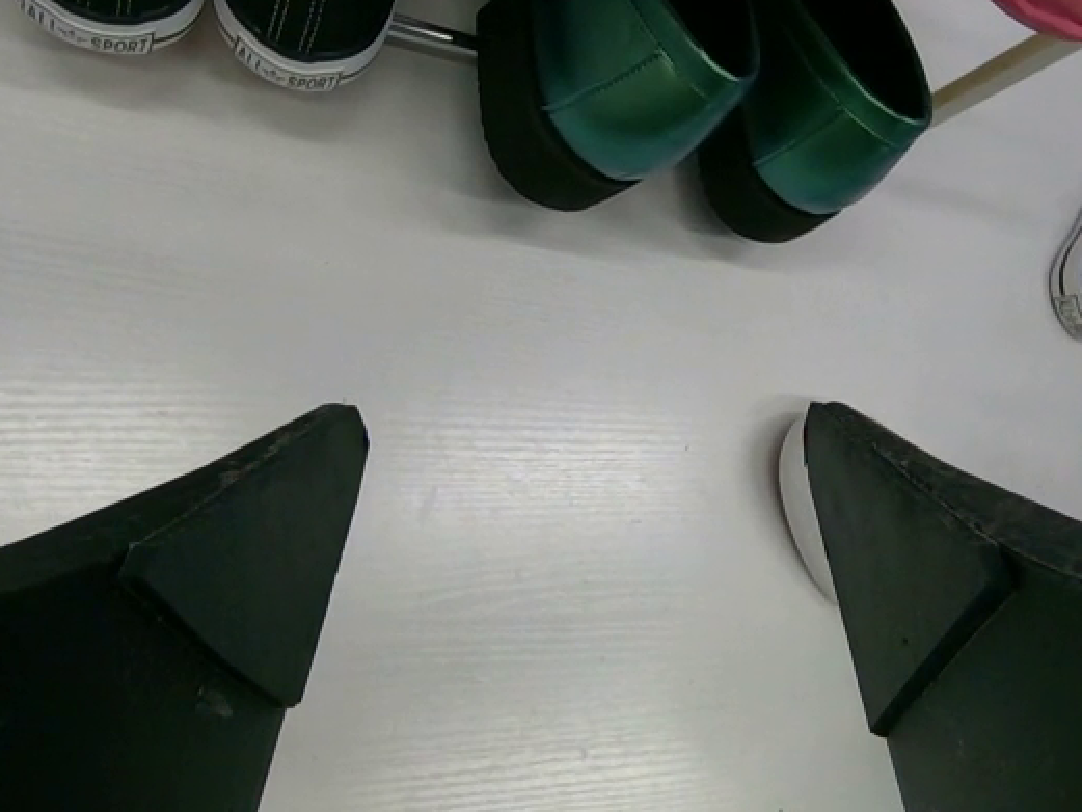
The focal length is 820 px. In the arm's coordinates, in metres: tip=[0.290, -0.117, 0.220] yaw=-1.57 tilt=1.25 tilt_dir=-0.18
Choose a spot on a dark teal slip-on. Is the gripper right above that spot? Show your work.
Dark teal slip-on: at (615, 32)
Going straight down, the gripper lands at: (351, 513)
Error right in the image ≈ 0.054 m
Error up in the image ≈ 0.165 m
Image right, in the arm's axes = (cos(yaw), sin(yaw)) = (cos(-1.57), sin(-1.57)) = (0.001, -1.000)
Image up, in the arm's axes = (-sin(yaw), cos(yaw)) = (1.000, 0.001)
Move = error right · image right + error up · image up = 0.054 · (0.001, -1.000) + 0.165 · (1.000, 0.001) = (0.165, -0.054) m
New position = tip + move = (0.290, -0.117) + (0.165, -0.054) = (0.455, -0.171) m
Distance to move = √(0.165² + (-0.054)²) = 0.174 m
Lined up (within 0.02 m)? 0.174 ≥ 0.02, so no
